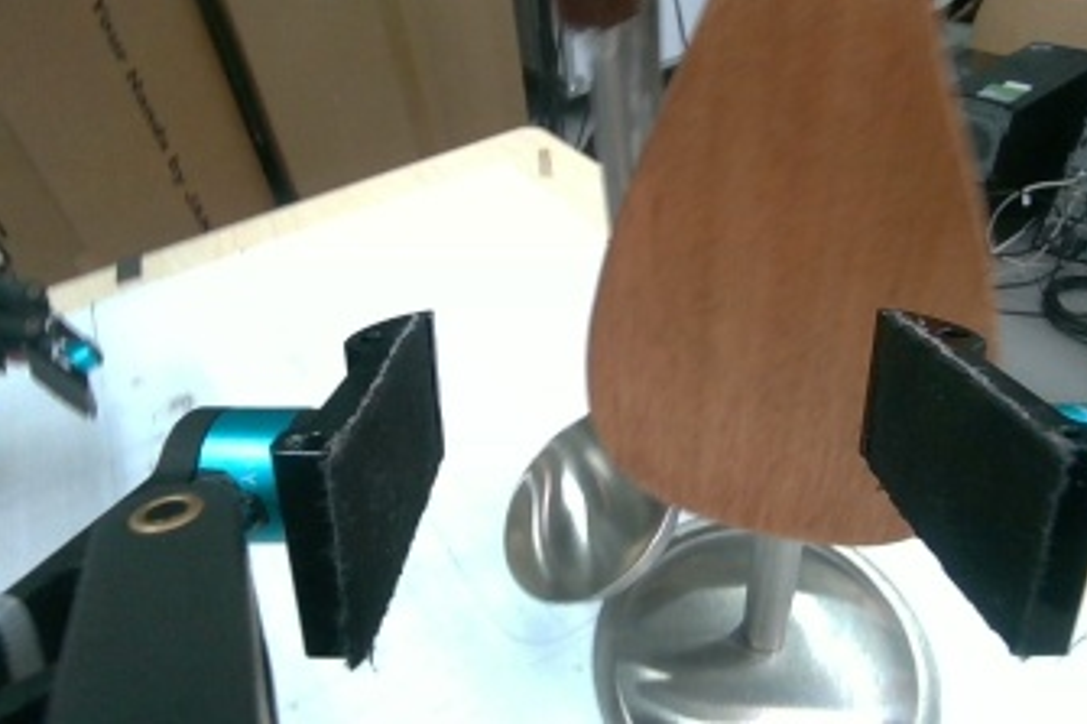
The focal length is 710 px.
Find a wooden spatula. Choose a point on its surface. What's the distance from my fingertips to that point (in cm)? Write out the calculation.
Where the fingertips would meet: at (637, 385), depth ≈ 11.2 cm
Wooden spatula: at (796, 225), depth ≈ 11.2 cm
Ahead = object depth - fingertip depth = 11.2 - 11.2 = 0.0 cm
Right of the fingertips ≈ 2.5 cm
Down from the fingertips ≈ -2.5 cm
Straight-line distance = sqrt(ahead^2 + right^2 + down^2) = sqrt(0.0^2 + 2.5^2 + (-2.5)^2) = 3.5 cm
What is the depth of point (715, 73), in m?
0.102
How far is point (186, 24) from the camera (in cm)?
157.1
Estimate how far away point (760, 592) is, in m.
0.272
